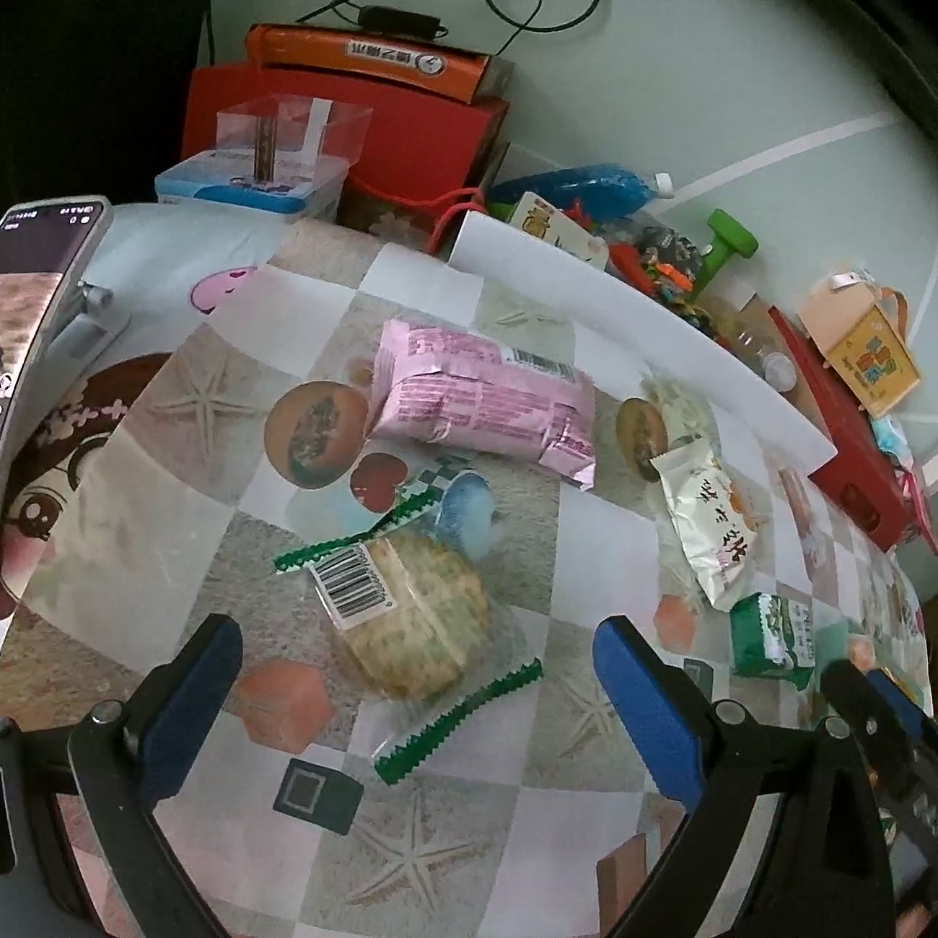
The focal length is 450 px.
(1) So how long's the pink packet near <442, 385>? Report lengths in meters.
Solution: 0.094 metres
